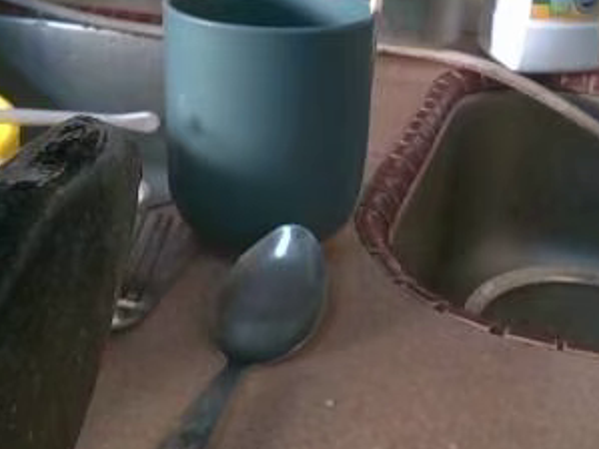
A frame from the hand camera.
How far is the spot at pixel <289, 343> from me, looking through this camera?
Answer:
Maybe 262 mm.
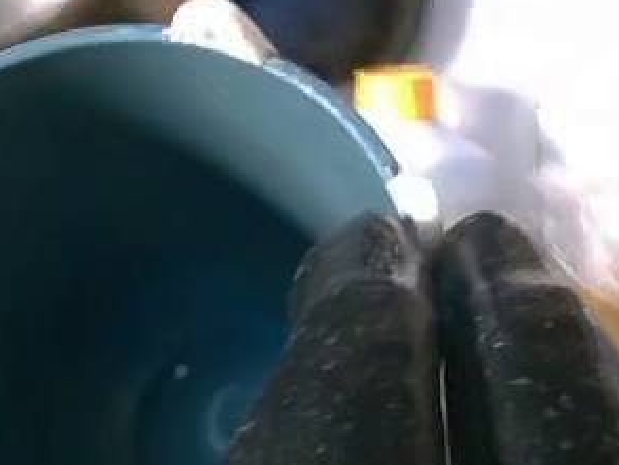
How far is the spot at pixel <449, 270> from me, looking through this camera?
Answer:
Maybe 88 mm.
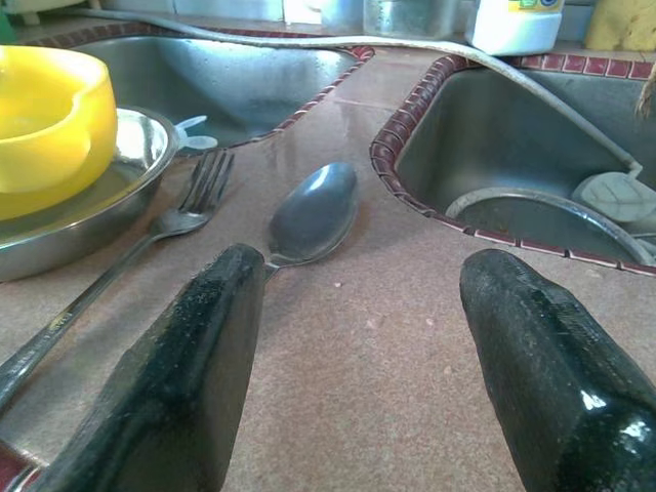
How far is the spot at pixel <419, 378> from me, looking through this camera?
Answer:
Maybe 129 mm.
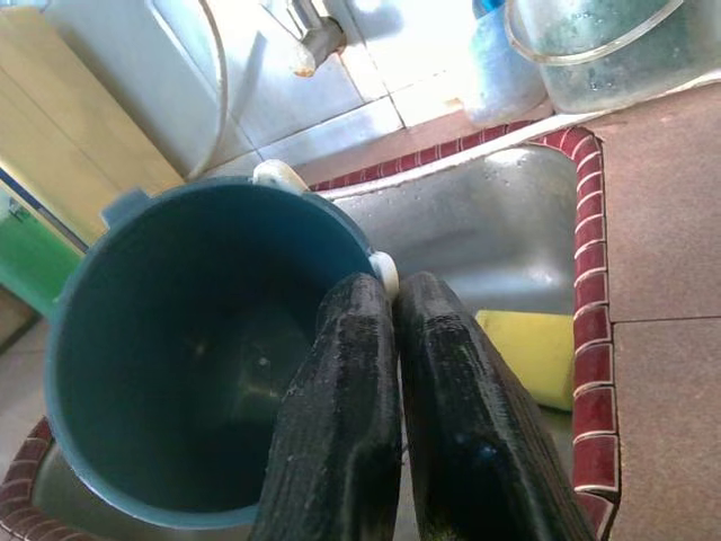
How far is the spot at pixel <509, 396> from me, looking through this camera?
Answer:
Maybe 61 mm.
